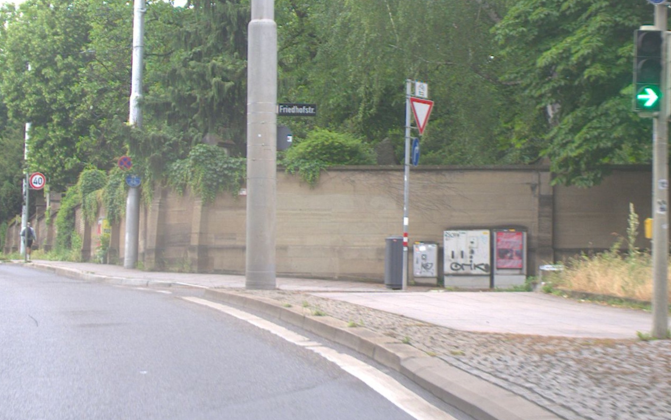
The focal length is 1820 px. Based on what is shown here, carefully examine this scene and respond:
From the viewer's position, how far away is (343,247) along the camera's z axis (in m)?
45.5

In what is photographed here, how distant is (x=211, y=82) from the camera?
155ft

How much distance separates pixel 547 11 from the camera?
134ft

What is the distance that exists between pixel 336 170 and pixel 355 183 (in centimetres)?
59

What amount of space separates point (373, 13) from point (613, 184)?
7.16 meters

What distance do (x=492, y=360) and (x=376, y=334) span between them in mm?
2522

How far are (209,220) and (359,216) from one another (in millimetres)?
3855

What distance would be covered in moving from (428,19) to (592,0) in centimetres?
471

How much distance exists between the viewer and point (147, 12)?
57414mm

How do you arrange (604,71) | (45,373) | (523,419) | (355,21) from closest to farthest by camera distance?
(523,419), (45,373), (604,71), (355,21)

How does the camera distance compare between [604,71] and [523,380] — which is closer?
[523,380]

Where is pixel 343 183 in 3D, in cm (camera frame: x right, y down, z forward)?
(21, -66, 4562)

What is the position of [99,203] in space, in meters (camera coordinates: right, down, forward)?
(-8.45, -0.25, 65.09)

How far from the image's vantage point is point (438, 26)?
4364cm

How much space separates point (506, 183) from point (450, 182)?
1393mm

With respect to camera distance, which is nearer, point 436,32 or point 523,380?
point 523,380

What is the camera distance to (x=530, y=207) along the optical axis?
44726 mm

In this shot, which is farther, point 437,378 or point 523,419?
point 437,378

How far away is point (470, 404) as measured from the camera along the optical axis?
1184 centimetres

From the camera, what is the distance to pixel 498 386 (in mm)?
12129

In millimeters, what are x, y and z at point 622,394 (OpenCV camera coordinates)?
(1795, 1142, 11447)

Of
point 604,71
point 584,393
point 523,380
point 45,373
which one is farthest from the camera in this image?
point 604,71

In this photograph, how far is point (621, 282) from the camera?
26.2 metres
